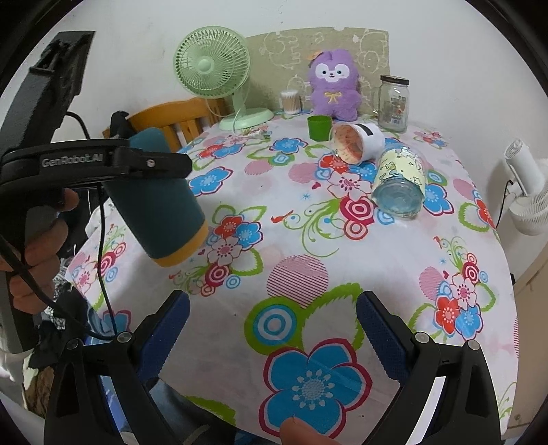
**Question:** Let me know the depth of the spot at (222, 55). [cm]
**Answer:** 36.2 cm

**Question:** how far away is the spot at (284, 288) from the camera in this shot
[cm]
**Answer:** 19.7 cm

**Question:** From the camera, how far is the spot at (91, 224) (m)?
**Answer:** 0.491 m

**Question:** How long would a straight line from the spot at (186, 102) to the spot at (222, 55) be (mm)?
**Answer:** 379 mm

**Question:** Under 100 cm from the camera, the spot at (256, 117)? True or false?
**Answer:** true

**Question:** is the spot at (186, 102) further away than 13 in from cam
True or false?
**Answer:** true

